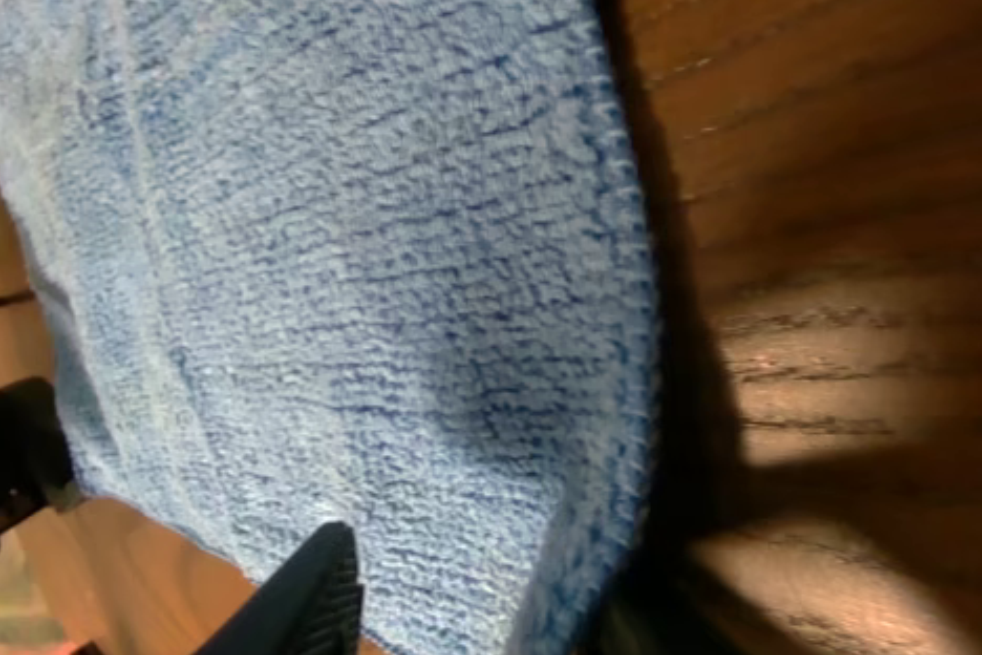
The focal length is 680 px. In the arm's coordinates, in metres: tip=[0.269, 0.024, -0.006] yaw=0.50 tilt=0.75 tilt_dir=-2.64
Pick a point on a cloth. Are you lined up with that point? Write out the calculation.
Cloth: pixel (301, 131)
Going straight down, the gripper lands at: (503, 534)
Error right in the image ~ -0.045 m
Error up in the image ~ 0.054 m
Image right, in the arm's axes = (cos(yaw), sin(yaw)) = (cos(0.50), sin(0.50)) = (0.878, 0.479)
Image up, in the arm's axes = (-sin(yaw), cos(yaw)) = (-0.479, 0.878)
Move = error right * image right + error up * image up = -0.045 * (0.878, 0.479) + 0.054 * (-0.479, 0.878) = (-0.065, 0.026) m
Target = tip + move = (0.269, 0.024) + (-0.065, 0.026) = (0.204, 0.050) m
Length of the move = sqrt((-0.065)**2 + 0.026**2) = 0.070 m
Lined up (within 0.02 m)? 0.070 >= 0.02, so no
